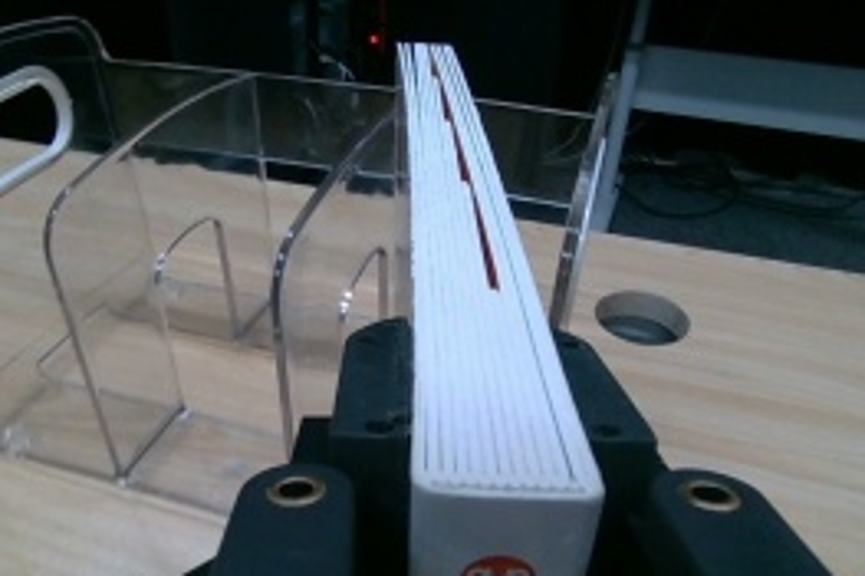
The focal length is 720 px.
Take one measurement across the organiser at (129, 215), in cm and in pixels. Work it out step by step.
Physical size: about 18.6 cm
Opposite edges: (64, 465), (154, 63)
Size in pixels = sqrt((154 - 64)^2 + (465 - 63)^2) = 412 px
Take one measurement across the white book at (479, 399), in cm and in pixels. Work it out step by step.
Physical size: about 1.7 cm
Opposite edges: (415, 400), (570, 398)
Size in pixels = sqrt((570 - 415)^2 + (400 - 398)^2) = 155 px
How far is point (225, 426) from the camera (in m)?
0.320
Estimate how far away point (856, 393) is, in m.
0.341
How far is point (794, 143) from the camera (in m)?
1.835
